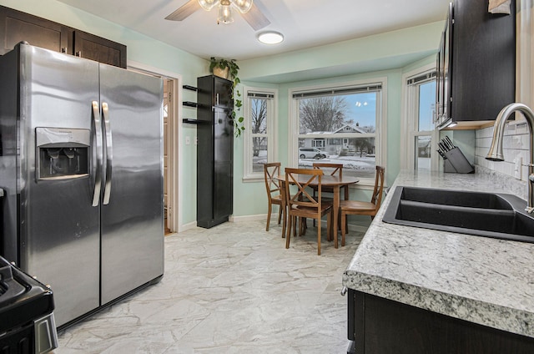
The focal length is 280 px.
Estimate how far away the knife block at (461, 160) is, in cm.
293.8
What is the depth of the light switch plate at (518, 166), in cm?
156.7
